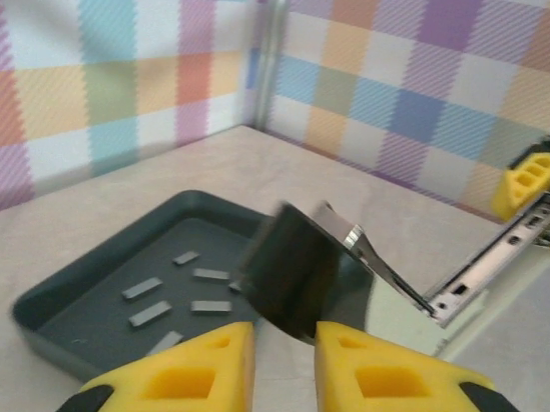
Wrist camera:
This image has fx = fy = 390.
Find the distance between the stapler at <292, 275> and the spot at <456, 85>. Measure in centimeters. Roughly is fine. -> 72 centimeters
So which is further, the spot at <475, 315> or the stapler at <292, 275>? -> The spot at <475, 315>
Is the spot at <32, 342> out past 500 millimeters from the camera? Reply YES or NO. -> NO
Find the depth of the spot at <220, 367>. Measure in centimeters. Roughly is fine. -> 7 centimeters
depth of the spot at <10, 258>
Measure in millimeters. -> 423 millimeters
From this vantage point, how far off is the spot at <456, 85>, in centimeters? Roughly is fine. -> 69 centimeters
